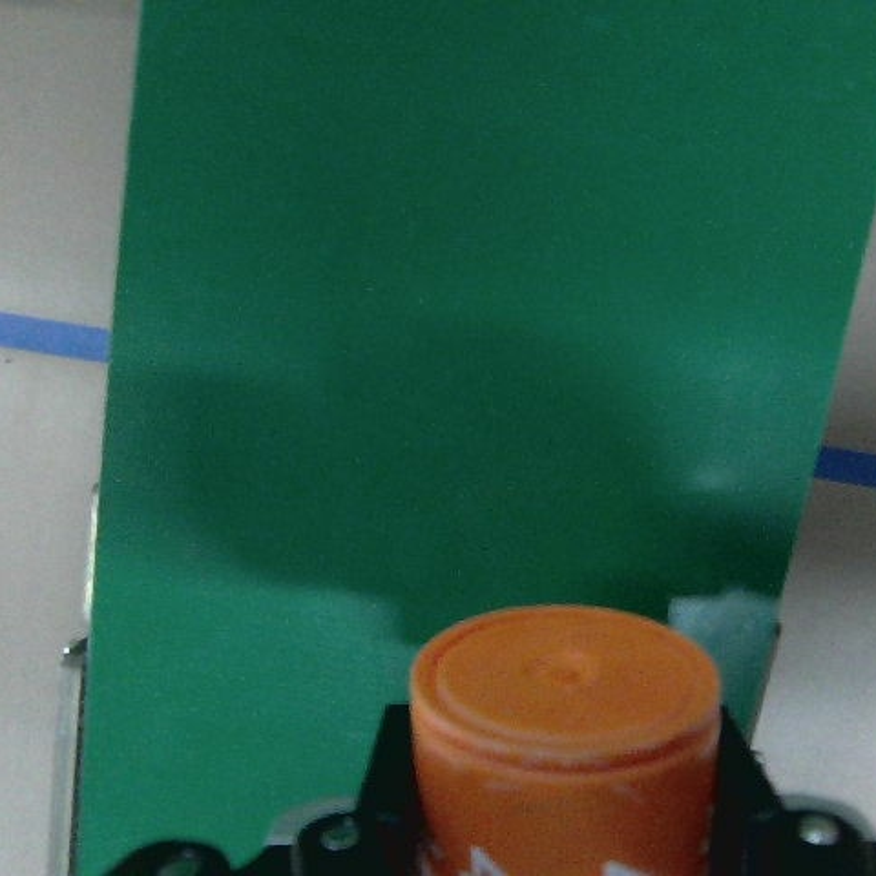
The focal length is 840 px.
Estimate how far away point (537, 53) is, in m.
0.161
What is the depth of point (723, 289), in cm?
16.9
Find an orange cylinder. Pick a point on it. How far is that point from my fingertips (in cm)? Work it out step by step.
Where the fingertips would meet: at (562, 744), depth ≈ 16.0 cm
Orange cylinder: at (568, 719), depth ≈ 11.8 cm
Ahead = object depth − fingertip depth = 11.8 − 16.0 = -4.2 cm
Right of the fingertips ≈ -0.2 cm
Down from the fingertips ≈ -1.9 cm
Total distance = √(ahead² + right² + down²) = √((-4.2)² + (-0.2)² + (-1.9)²) = 4.6 cm
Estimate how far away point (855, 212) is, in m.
0.164
